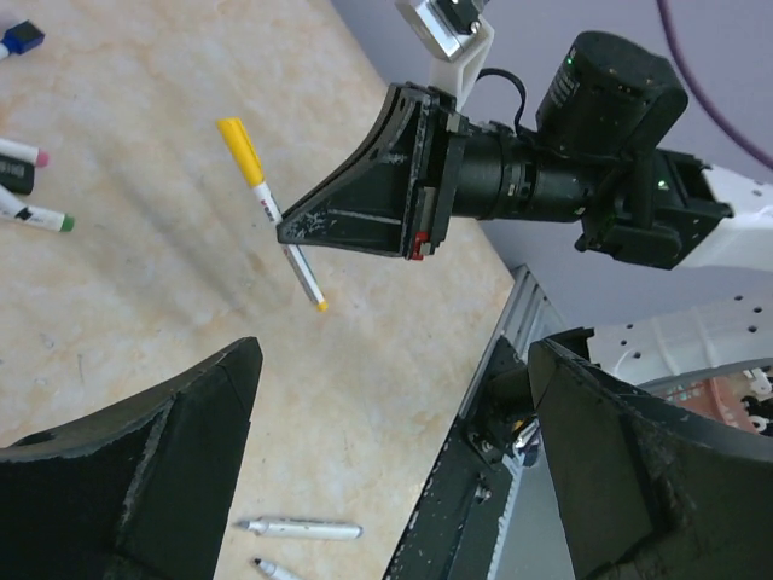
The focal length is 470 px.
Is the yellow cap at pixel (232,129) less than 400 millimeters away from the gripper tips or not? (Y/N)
Y
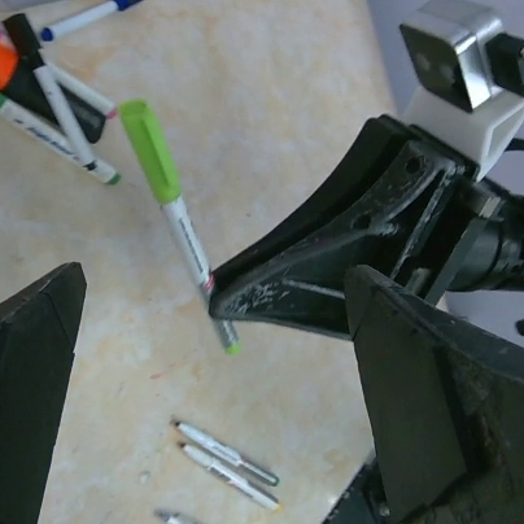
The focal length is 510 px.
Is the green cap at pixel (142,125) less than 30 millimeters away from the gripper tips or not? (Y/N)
N
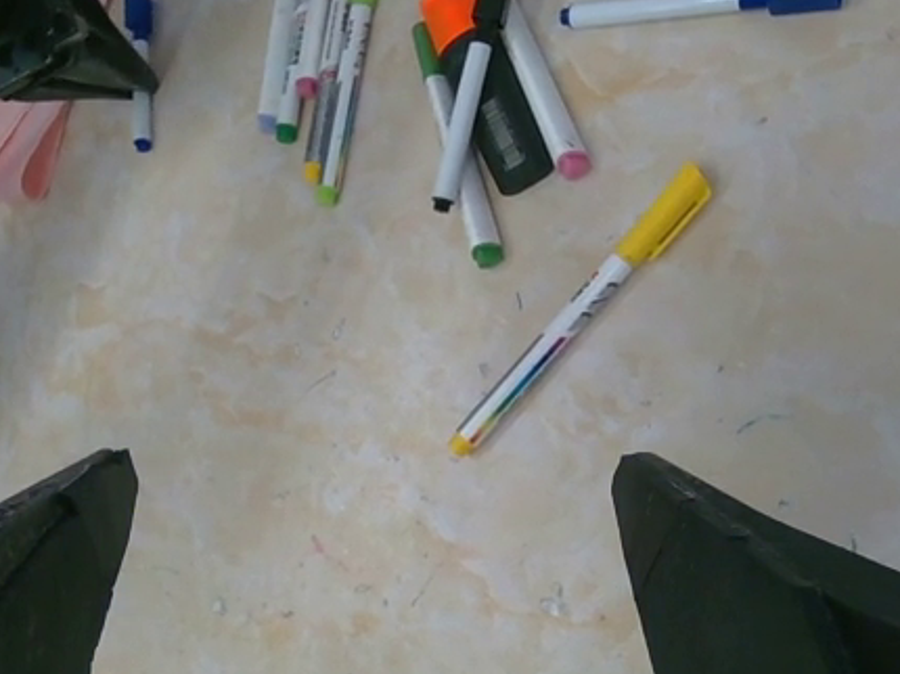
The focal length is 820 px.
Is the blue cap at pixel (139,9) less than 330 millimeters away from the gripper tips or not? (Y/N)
N
